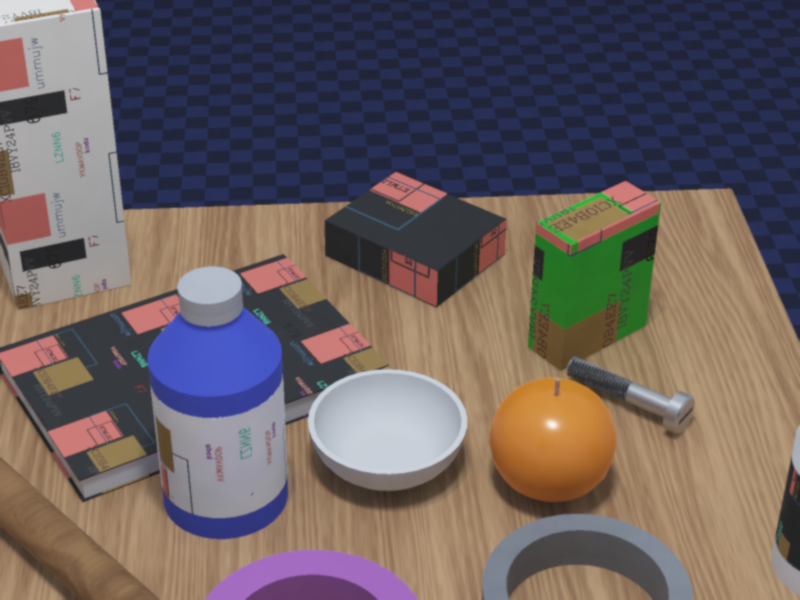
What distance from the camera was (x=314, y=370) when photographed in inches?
35.37

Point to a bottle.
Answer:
(219, 411)

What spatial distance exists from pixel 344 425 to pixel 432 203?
198 millimetres

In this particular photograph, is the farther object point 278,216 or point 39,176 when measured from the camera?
point 278,216

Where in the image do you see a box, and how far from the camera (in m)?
(415, 238), 0.982 m

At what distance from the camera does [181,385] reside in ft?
2.50

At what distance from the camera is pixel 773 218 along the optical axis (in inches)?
101.60

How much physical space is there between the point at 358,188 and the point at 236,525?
6.092 ft

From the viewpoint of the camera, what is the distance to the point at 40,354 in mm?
908

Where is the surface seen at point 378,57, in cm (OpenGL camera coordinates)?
(-4.0, 45.1, -300.6)

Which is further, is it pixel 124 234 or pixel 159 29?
pixel 159 29

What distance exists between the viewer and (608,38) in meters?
3.07

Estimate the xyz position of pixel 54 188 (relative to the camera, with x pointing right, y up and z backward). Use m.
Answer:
(-0.199, 0.064, -0.930)

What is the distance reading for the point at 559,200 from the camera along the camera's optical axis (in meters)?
1.07

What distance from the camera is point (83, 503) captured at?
83.5 cm

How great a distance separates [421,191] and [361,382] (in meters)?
0.19

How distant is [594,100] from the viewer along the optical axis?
113.47 inches

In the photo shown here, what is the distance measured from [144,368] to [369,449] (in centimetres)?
13.7

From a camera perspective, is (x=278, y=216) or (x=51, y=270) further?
(x=278, y=216)
